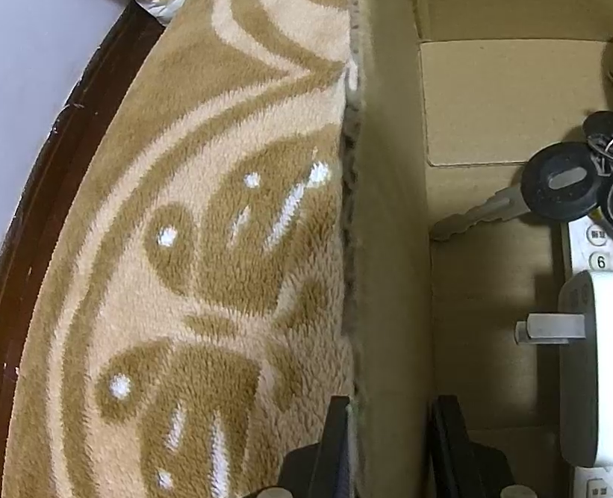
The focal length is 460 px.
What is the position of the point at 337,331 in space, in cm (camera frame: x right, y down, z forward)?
(1.1, 3.1, 17.1)

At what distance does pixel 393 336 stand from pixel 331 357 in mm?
94

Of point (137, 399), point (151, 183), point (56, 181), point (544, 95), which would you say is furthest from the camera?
point (56, 181)

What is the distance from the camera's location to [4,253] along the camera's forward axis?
869 millimetres

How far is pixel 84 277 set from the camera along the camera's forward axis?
24.3cm

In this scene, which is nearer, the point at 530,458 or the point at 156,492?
the point at 530,458

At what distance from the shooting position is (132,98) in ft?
0.96

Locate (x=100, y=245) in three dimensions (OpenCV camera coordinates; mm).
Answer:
(-119, -4, 246)

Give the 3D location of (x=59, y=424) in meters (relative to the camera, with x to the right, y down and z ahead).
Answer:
(-0.140, 0.090, 0.214)

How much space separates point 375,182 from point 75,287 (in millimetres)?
227

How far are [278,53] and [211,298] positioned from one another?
14.4 cm

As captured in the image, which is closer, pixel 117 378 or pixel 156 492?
pixel 156 492

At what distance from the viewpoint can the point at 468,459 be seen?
0.08 meters

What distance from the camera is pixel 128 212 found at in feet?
0.81

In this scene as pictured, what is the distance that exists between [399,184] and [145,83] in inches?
10.23

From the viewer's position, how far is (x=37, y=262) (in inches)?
36.77

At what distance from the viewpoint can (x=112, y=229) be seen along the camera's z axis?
0.25 m

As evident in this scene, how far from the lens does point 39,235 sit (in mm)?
935

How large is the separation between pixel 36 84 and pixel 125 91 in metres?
0.25

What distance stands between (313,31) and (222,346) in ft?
0.59

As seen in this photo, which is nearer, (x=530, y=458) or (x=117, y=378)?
(x=530, y=458)

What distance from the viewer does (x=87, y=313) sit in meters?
0.23

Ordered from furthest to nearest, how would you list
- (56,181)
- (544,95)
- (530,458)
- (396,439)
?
1. (56,181)
2. (544,95)
3. (530,458)
4. (396,439)
